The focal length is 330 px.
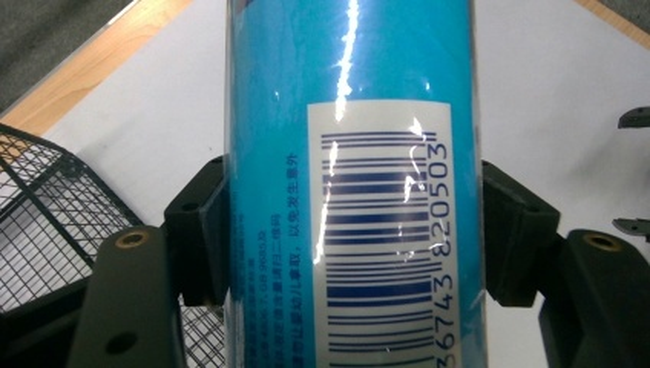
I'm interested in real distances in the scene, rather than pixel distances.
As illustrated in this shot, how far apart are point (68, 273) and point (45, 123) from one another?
0.493 ft

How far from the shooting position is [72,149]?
298 millimetres

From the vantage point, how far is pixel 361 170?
0.210 ft

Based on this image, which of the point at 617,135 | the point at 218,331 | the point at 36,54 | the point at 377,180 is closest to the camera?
the point at 377,180

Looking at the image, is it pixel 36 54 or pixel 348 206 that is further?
pixel 36 54

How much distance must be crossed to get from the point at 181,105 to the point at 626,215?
41.3 centimetres

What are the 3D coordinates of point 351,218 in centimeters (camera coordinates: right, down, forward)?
(0.5, 0.7, 6.4)

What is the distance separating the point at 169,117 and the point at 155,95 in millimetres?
27

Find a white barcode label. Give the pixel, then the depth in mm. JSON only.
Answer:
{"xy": [379, 230], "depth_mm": 63}

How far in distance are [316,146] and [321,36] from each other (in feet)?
0.07

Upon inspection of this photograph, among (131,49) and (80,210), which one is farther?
(131,49)

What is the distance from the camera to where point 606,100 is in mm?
313

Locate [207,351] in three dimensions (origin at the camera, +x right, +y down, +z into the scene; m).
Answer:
(-0.094, 0.136, 0.267)

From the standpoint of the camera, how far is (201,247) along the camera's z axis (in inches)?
2.99

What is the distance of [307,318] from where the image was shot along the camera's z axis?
2.53 inches

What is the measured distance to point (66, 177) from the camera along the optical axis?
0.29 meters

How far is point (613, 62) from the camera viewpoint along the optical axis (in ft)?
1.06

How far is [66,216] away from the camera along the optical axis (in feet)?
0.92

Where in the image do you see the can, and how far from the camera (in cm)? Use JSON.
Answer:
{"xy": [353, 115], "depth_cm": 6.5}
